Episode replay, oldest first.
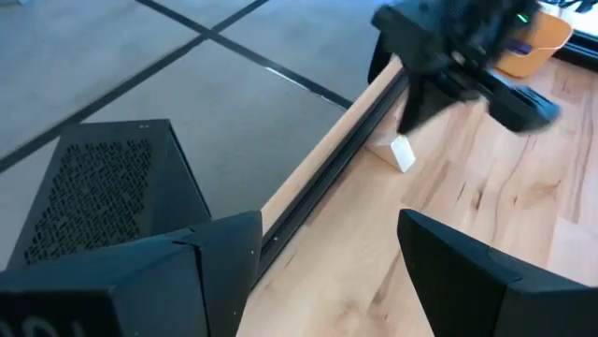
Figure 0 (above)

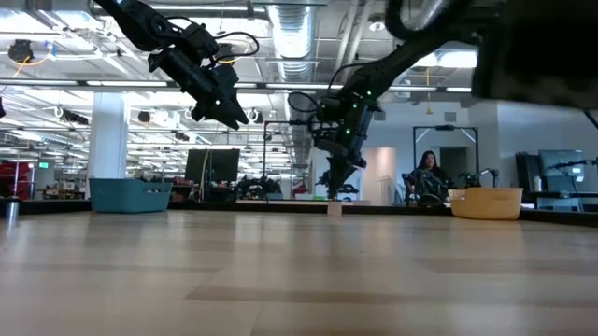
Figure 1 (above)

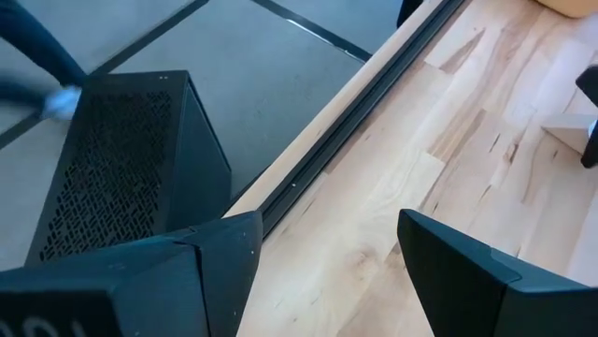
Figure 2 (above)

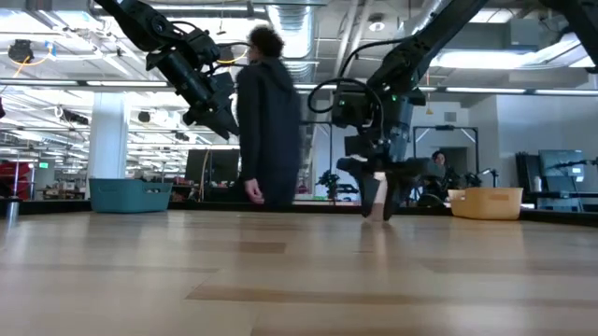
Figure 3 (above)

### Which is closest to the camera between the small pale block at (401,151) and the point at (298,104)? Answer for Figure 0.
the small pale block at (401,151)

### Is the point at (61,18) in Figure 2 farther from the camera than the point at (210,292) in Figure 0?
yes

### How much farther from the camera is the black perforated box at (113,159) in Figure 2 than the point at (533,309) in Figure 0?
56.8 cm

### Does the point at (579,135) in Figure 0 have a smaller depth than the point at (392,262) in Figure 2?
no

